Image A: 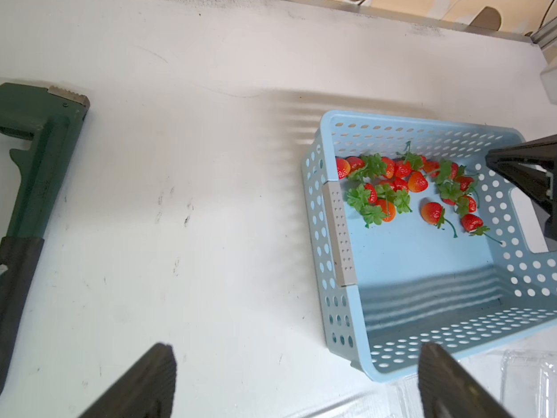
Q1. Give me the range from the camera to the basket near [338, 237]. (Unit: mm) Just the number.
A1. 240

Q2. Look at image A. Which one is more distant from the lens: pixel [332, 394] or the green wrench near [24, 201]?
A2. pixel [332, 394]

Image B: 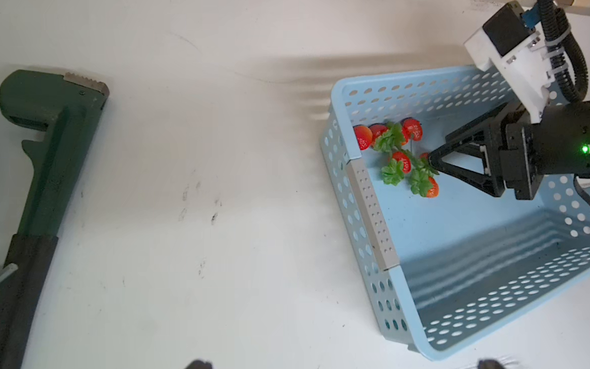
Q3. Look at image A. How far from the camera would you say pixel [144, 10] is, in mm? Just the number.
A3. 327

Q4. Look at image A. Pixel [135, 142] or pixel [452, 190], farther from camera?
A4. pixel [452, 190]

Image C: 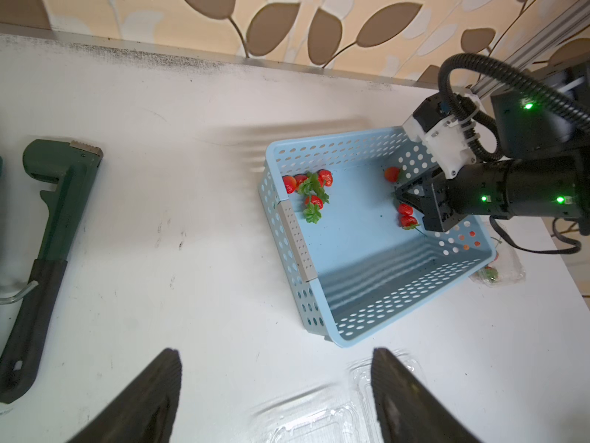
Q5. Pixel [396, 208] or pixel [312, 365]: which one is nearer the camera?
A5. pixel [312, 365]

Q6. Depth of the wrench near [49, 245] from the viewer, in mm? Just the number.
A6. 214

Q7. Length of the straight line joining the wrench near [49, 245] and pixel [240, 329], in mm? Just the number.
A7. 201

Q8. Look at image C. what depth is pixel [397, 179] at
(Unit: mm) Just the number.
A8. 450

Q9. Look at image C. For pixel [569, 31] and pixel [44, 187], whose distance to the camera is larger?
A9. pixel [569, 31]

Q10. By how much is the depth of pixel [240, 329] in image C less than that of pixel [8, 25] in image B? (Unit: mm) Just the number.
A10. 47

